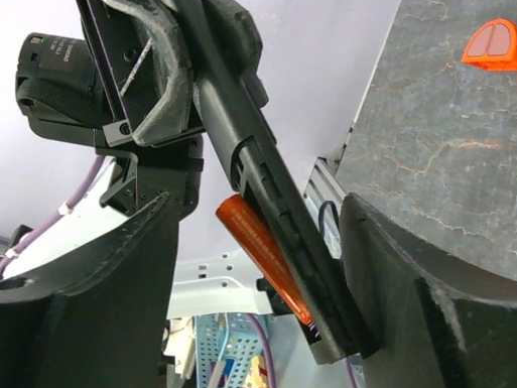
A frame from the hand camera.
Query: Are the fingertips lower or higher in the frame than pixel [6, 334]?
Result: higher
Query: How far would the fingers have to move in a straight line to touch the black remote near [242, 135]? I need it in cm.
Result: 3.5 cm
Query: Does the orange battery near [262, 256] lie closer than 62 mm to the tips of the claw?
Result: yes
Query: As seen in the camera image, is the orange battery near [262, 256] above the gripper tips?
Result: no
